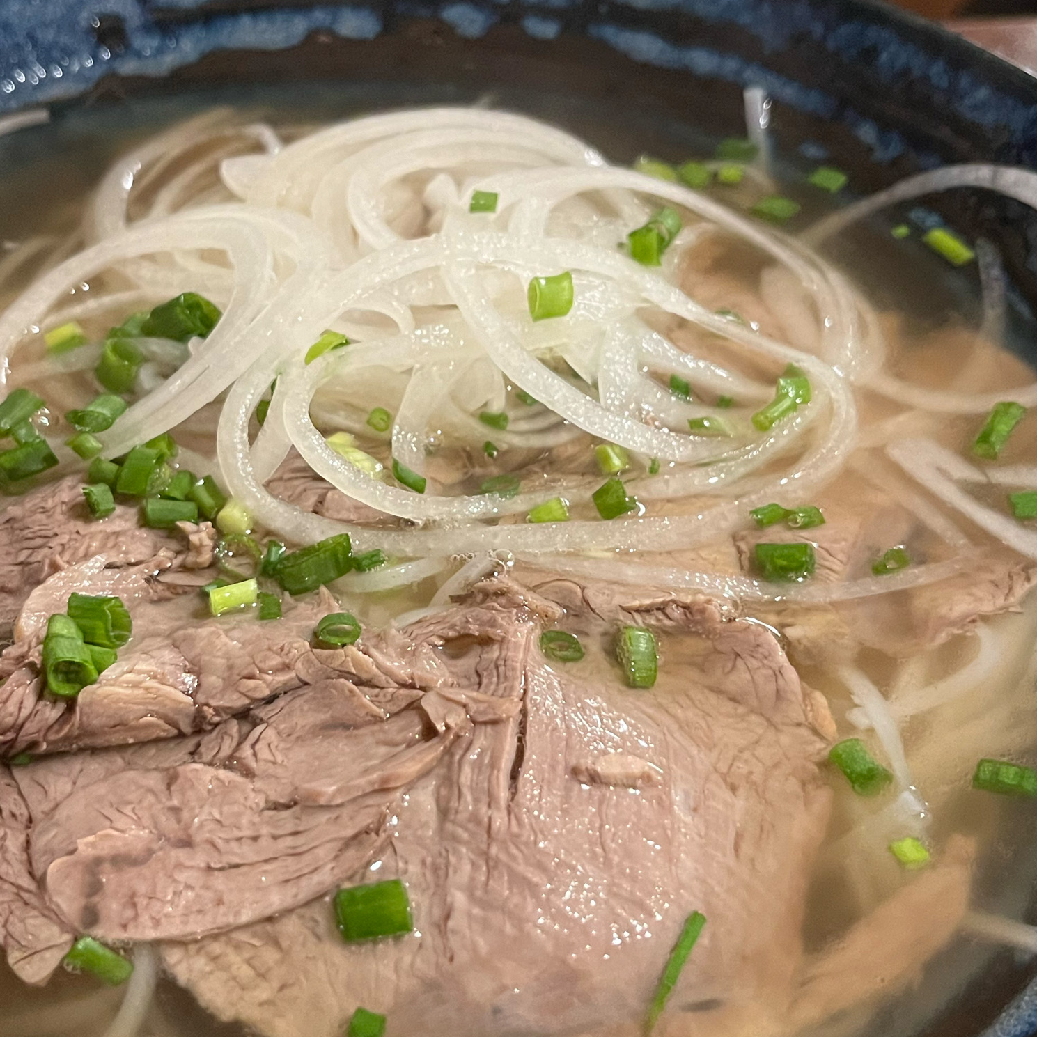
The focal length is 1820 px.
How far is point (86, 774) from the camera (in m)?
0.252
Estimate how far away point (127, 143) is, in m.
0.351
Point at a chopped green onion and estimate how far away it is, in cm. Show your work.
Pixel: (673, 970)
Edges: (645, 1036), (698, 908)
Apparent span = √((698 − 645)² + (1036 − 908)²) = 139 px
Physical span ≈ 1.8 cm
Distance = focal length × physical span ÷ apparent span = 1820 × 1.8 ÷ 139 = 23.6 cm
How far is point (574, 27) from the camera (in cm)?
35.1
